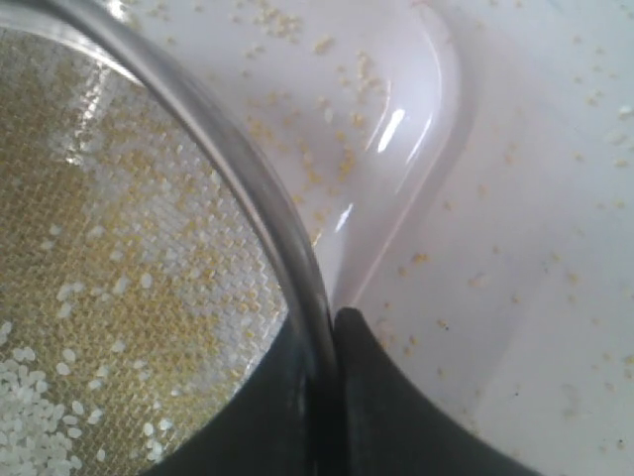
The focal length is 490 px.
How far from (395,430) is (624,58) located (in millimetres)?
116

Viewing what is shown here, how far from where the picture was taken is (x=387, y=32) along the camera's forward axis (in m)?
0.128

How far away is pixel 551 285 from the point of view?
141 millimetres

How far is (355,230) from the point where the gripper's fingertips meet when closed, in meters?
0.037

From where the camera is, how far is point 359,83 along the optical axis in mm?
130

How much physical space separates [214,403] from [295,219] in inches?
2.32

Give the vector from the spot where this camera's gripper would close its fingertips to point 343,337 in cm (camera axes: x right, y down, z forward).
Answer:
(0.4, -1.0, -2.1)

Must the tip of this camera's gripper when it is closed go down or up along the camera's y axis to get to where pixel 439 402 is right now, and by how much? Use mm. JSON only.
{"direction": "down", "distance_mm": 22}

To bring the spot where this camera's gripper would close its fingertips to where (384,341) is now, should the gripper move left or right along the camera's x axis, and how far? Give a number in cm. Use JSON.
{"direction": "right", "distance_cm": 1.9}

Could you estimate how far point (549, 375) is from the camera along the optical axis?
146 mm

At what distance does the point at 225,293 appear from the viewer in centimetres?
13.9

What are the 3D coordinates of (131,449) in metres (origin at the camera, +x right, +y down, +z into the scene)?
(-0.055, 0.068, 0.146)

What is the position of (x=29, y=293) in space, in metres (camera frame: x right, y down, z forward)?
(-0.082, 0.021, 0.141)

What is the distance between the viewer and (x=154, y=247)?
0.452 feet

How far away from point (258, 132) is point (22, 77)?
0.210 feet

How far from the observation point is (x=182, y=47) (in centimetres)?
13.1

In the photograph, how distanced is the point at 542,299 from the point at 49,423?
14.9cm

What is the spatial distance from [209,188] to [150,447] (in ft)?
0.259

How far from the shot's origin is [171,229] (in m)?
0.137

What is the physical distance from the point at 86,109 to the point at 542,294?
0.137m

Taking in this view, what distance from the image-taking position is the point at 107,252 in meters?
0.139

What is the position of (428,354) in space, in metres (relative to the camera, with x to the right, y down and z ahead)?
(0.034, 0.041, 0.147)
